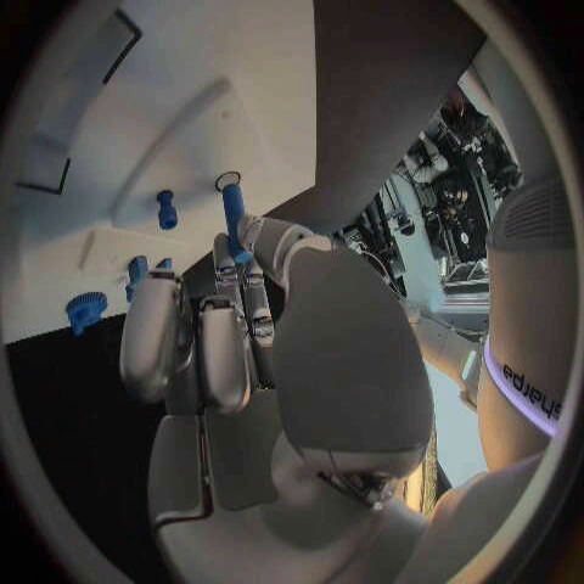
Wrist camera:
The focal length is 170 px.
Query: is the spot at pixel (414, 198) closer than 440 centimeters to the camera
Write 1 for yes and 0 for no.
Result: 1
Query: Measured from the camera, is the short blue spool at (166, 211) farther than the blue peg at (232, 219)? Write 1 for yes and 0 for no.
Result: 0
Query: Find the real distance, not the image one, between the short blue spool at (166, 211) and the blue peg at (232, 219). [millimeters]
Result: Looks like 50 millimeters.
